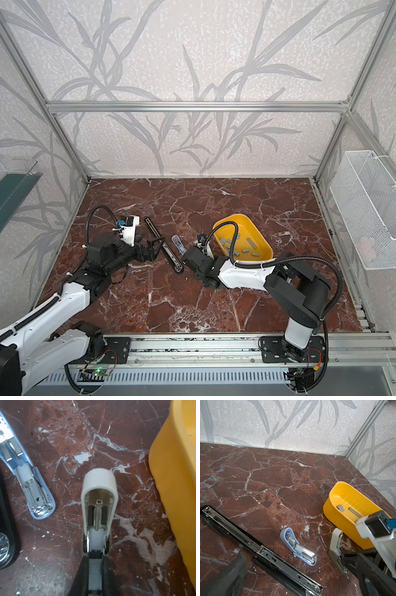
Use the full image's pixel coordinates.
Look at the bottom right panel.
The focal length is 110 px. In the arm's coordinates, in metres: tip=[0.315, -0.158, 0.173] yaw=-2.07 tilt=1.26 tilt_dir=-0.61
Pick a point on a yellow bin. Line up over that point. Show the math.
Yellow bin: at (340, 517)
Going straight down, the gripper lands at: (269, 589)
Gap right in the image ≈ 0.163 m
Gap up in the image ≈ 0.154 m
Image right, in the arm's axes = (cos(yaw), sin(yaw)) = (cos(-2.07), sin(-2.07)) = (-0.479, -0.878)
Image up, in the arm's axes = (-sin(yaw), cos(yaw)) = (0.878, -0.479)
Move = gap right × image right + gap up × image up = 0.163 × (-0.479, -0.878) + 0.154 × (0.878, -0.479) = (0.057, -0.217) m
Target = tip + move = (0.315, -0.158) + (0.057, -0.217) = (0.372, -0.375) m
Distance to move = √(0.057² + (-0.217)²) = 0.224 m
Lined up to begin with (within 0.02 m)? 0.224 ≥ 0.02, so no
